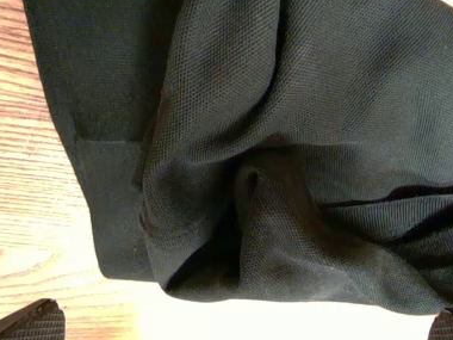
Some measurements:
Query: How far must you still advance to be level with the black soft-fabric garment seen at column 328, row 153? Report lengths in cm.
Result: 8.0cm
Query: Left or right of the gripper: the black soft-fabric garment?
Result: right
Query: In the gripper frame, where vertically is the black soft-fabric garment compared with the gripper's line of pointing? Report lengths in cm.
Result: 1.3cm up
